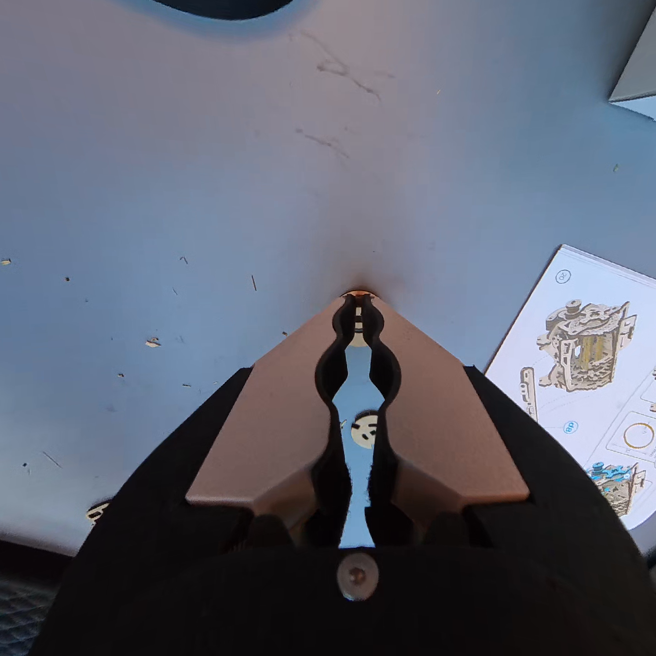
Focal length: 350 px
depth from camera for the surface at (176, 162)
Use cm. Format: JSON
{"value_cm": 14.4}
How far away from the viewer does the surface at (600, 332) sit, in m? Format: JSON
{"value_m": 0.156}
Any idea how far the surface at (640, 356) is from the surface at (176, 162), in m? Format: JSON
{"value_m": 0.227}
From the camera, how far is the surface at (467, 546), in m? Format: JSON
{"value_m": 0.053}
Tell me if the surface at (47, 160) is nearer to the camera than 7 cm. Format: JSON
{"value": false}
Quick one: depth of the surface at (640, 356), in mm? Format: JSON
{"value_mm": 160}
